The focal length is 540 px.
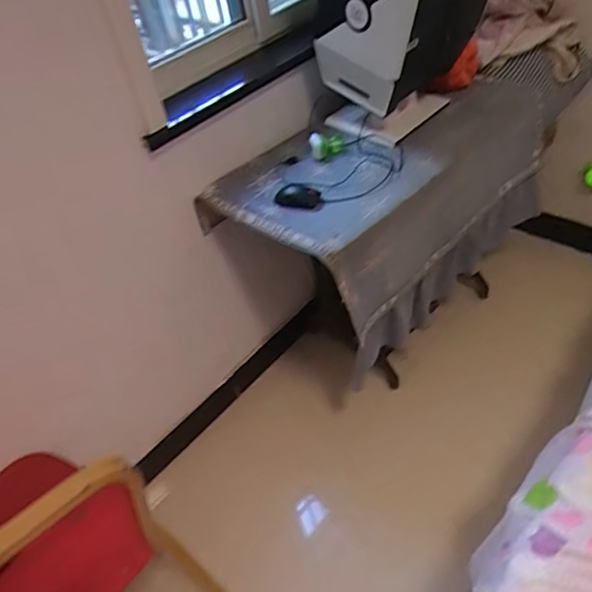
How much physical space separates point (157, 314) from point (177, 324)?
76 millimetres

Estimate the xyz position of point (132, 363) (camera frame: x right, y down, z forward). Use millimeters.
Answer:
(-471, 196, 1543)

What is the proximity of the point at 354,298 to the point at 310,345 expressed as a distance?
60.2 cm

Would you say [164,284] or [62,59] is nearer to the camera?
[62,59]

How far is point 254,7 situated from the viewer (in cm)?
151.4

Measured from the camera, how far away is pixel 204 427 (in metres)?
1.76

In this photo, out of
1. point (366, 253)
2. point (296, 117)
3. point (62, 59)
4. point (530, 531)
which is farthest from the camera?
point (296, 117)

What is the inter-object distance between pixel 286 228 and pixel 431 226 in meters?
0.37

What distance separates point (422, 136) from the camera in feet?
4.57

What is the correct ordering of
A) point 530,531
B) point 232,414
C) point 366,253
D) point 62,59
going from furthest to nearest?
point 232,414, point 366,253, point 530,531, point 62,59

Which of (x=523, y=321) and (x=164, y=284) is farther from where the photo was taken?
(x=523, y=321)

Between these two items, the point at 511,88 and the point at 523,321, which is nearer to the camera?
the point at 511,88

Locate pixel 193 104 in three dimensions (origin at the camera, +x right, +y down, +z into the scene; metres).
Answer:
(-0.260, -0.486, 1.371)

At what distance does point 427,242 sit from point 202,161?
1.930 ft

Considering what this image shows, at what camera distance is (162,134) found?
3.868 ft

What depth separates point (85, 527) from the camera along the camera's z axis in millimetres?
770

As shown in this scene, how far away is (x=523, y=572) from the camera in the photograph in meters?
0.87

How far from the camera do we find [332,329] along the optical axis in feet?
6.29

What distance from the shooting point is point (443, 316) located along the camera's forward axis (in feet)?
6.62

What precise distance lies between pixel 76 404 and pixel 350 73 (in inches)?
45.33

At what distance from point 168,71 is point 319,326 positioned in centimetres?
100.3

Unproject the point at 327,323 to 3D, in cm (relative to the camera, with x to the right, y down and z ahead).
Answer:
(11.3, 9.8, 190.7)

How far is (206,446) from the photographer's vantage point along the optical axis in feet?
5.84
